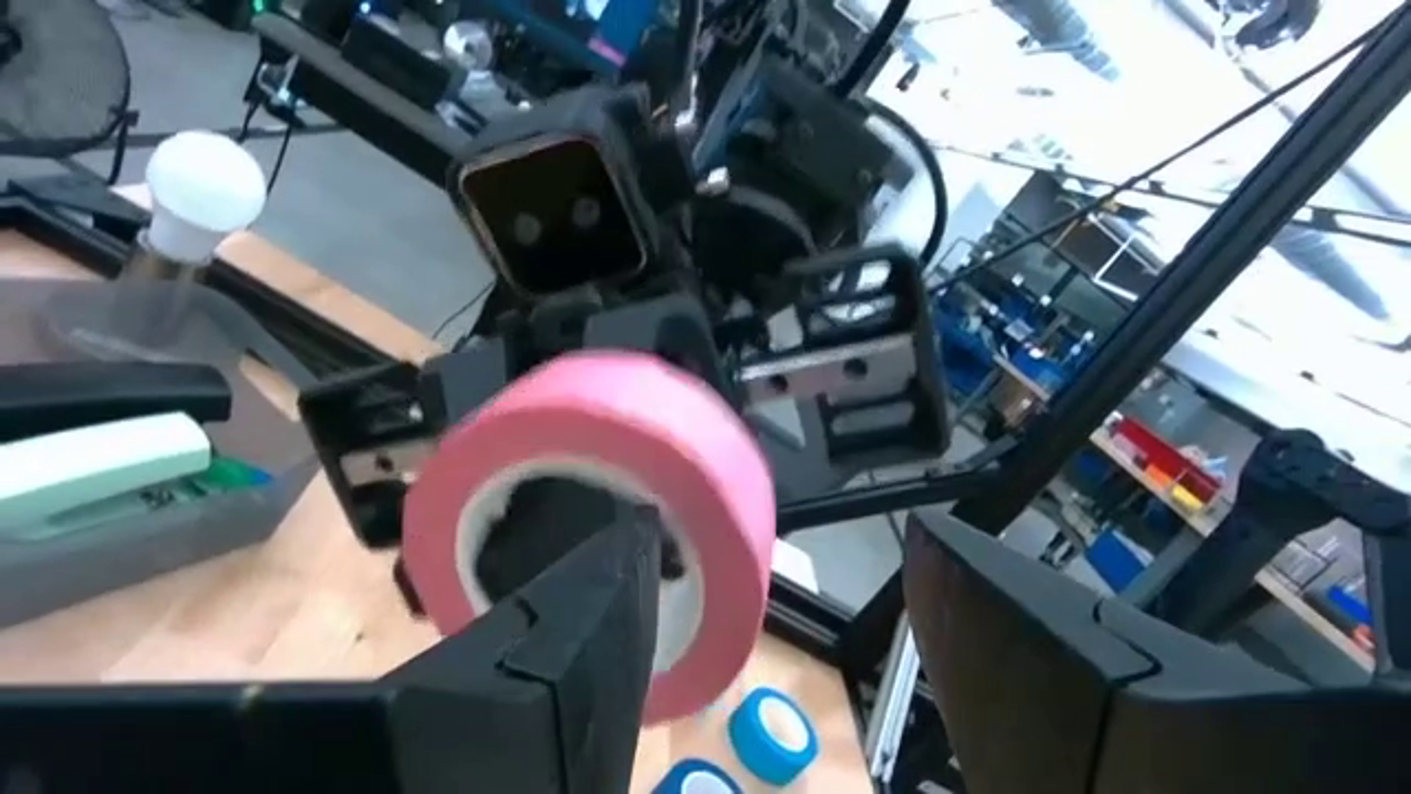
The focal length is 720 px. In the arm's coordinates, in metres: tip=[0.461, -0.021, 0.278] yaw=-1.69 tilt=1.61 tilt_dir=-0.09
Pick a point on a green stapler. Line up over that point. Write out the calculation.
Green stapler: pixel (100, 477)
Where the gripper would land: (746, 570)
Error right in the picture ≈ -0.194 m
Error up in the picture ≈ 0.184 m
Picture right, in the arm's axes = (cos(yaw), sin(yaw)) = (cos(-1.69), sin(-1.69)) = (-0.119, -0.993)
Picture up, in the arm's axes = (-sin(yaw), cos(yaw)) = (0.993, -0.119)
Move = error right * picture right + error up * picture up = -0.194 * (-0.119, -0.993) + 0.184 * (0.993, -0.119) = (0.206, 0.171) m
New position = tip + move = (0.461, -0.021) + (0.206, 0.171) = (0.667, 0.150) m
Distance to move = sqrt(0.206^2 + 0.171^2) = 0.268 m
Lined up before moving (within 0.02 m)? 0.268 >= 0.02, so no
